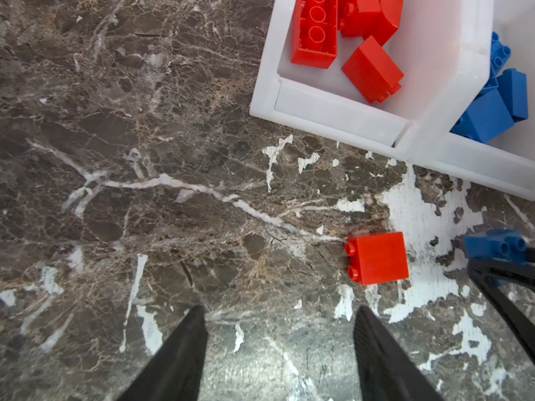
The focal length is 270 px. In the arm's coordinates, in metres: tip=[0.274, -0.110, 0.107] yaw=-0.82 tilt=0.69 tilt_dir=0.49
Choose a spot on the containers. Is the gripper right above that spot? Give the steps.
Containers: at (457, 52)
Where the gripper would land: (246, 273)
Error right in the picture ~ 0.115 m
Error up in the picture ~ 0.126 m
Picture right, in the arm's axes = (cos(yaw), sin(yaw)) = (cos(-0.82), sin(-0.82)) = (0.682, -0.731)
Picture up, in the arm's axes = (-sin(yaw), cos(yaw)) = (0.731, 0.682)
Move = error right * picture right + error up * picture up = 0.115 * (0.682, -0.731) + 0.126 * (0.731, 0.682) = (0.171, 0.002) m
New position = tip + move = (0.274, -0.110) + (0.171, 0.002) = (0.445, -0.108) m
Length of the move = sqrt(0.171**2 + 0.002**2) = 0.171 m
Lined up (within 0.02 m)? 0.171 >= 0.02, so no
